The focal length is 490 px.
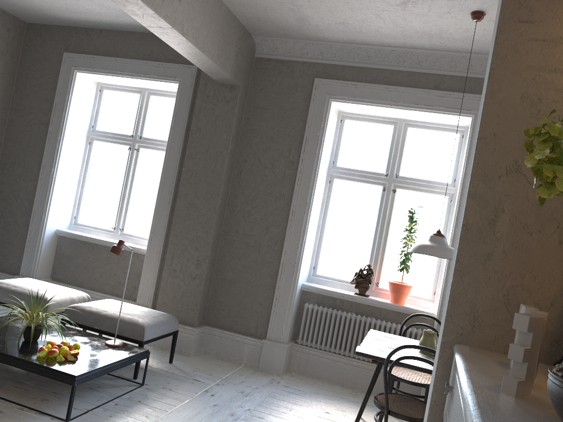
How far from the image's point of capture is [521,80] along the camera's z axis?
4.06ft

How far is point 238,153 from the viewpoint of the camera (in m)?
5.09

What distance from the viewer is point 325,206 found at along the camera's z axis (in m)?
5.22

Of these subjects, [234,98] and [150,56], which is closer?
[234,98]

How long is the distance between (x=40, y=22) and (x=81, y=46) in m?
0.64

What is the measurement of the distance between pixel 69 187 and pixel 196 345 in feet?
8.48

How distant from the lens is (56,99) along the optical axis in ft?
18.7

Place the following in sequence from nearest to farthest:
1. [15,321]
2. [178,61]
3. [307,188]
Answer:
[15,321] < [307,188] < [178,61]

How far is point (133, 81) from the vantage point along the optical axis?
18.5ft

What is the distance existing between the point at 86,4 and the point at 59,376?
371 centimetres

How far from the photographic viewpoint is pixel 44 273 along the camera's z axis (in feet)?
18.9

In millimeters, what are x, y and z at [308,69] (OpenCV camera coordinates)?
(63, -1442, 4958)

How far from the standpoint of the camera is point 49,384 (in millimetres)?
3592

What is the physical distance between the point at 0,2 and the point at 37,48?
0.61 metres

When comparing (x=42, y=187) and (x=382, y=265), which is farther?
(x=42, y=187)

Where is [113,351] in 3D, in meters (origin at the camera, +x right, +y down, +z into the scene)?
(-1.43, 1.07, 3.69)

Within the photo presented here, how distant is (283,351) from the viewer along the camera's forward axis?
4.76 m

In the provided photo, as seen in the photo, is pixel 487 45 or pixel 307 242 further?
pixel 307 242

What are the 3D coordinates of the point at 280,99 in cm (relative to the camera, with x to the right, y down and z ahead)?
(-23, -115, 502)

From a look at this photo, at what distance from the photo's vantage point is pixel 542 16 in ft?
4.06

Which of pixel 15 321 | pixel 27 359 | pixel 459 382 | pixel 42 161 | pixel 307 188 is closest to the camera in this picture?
pixel 459 382

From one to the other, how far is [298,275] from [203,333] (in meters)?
1.17

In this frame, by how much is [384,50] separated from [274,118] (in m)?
1.27
